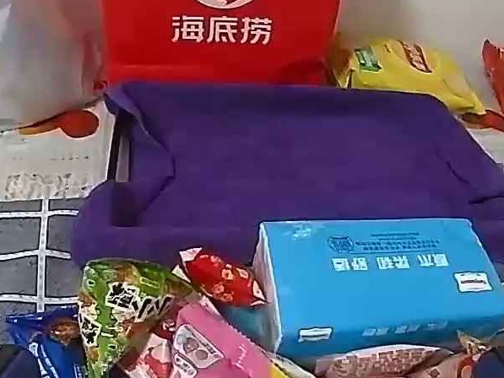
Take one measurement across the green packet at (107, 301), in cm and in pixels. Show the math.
True size ≈ 4.9 cm
Endpoints: (81, 275), (141, 335)
Apparent size = √((141 - 81)² + (335 - 275)²) = 85 px
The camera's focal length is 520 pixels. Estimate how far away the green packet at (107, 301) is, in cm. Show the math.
Depth = focal length × true size / apparent size = 520 × 4.9 / 85 = 30.0 cm
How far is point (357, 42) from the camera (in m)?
0.590
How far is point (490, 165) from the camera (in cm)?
44.5
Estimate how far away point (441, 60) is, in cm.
60.8
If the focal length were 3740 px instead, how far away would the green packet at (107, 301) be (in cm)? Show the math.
Depth = focal length × true size / apparent size = 3740 × 4.9 / 85 = 215.6 cm
